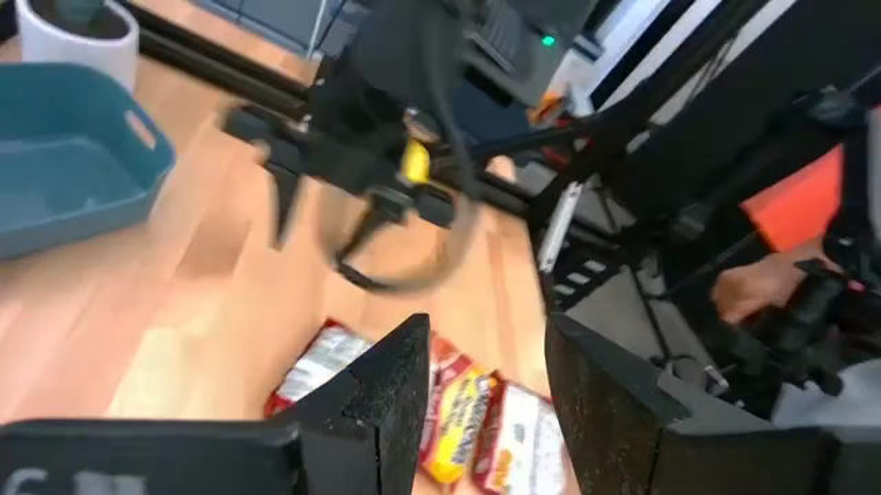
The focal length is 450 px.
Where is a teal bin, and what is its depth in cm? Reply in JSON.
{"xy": [69, 164], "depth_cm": 42.4}
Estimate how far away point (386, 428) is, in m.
0.062
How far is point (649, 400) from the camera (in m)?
0.064
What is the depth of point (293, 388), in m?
0.386
